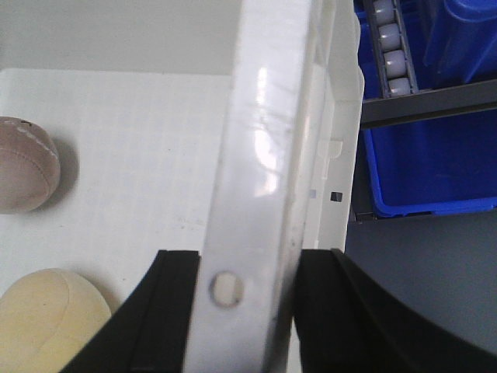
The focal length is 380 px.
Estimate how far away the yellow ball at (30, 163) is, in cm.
32.3
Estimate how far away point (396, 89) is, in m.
0.46
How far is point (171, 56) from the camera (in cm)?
31.8
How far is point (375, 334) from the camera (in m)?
0.07
